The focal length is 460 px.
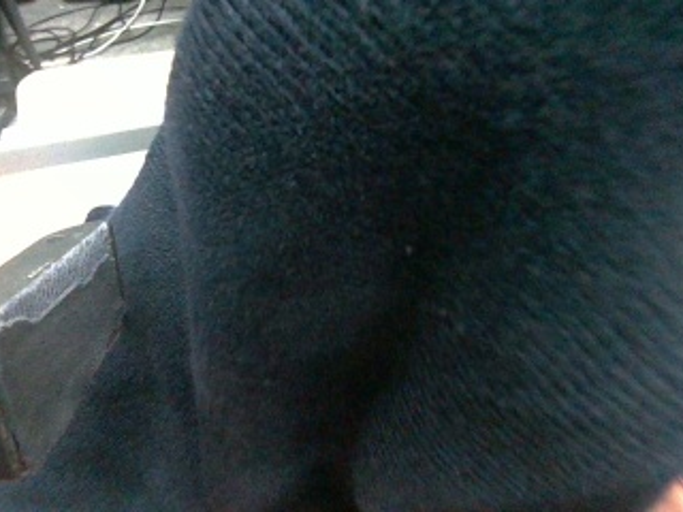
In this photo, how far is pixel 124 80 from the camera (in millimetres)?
350

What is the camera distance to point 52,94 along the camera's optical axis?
1.084ft

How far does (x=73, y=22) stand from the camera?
1.646 m

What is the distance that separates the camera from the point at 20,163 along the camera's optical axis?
0.479 feet

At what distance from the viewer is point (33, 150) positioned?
0.472 ft

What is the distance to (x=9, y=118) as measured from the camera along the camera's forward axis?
4.104ft

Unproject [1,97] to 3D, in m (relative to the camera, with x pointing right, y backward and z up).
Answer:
(-0.978, -1.257, 0.458)

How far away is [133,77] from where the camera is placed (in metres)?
0.353

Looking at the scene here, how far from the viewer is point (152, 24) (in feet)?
5.598

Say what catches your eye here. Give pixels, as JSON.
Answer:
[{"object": "knit cloth", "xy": [455, 257]}]
